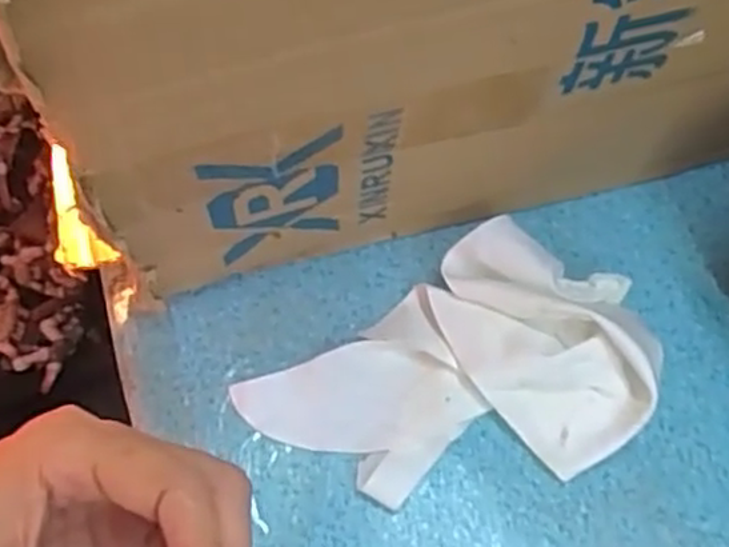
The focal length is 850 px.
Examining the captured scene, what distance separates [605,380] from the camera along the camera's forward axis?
0.341 metres

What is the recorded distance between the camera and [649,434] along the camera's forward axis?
0.352m

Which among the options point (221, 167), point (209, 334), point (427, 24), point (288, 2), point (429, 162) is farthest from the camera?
point (209, 334)

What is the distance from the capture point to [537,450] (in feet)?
1.121

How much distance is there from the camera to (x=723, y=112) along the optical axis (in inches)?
13.93

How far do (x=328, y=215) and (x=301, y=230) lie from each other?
0.013 m

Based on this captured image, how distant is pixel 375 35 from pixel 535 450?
7.32 inches

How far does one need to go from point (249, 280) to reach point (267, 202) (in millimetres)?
73

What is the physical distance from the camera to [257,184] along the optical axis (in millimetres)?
297

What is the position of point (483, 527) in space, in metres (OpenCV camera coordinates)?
(0.046, 0.099, 0.331)

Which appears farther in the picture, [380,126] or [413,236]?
[413,236]

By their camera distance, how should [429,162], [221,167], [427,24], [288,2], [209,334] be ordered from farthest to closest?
1. [209,334]
2. [429,162]
3. [221,167]
4. [427,24]
5. [288,2]

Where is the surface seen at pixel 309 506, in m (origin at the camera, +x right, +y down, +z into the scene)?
(-0.022, 0.092, 0.335)

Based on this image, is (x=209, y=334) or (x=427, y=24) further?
(x=209, y=334)

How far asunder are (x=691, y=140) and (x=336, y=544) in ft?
0.746

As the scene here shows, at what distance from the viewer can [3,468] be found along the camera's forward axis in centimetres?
22.5

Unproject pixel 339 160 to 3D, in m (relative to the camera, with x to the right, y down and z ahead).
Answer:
(-0.009, -0.040, 0.300)

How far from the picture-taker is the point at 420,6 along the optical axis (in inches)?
9.11

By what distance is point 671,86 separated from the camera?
317mm

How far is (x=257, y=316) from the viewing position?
36.8 centimetres

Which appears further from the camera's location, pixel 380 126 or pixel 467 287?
pixel 467 287

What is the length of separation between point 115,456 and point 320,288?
0.165 meters

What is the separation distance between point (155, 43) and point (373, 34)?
0.061 meters
